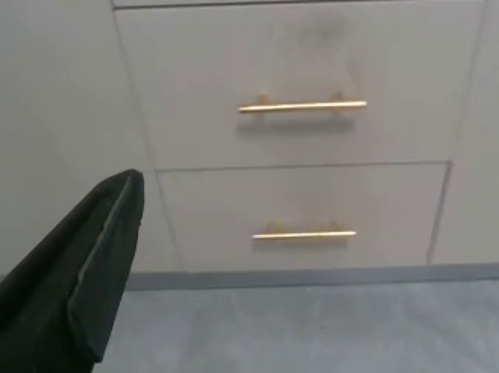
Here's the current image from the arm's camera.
Could you tell me how long the cream drawer at (379, 52) is in the real world, in metres?
Answer:
0.412 metres
From this vantage point, how far off is the handle at (338, 105), in metres?
Answer:
0.635 metres
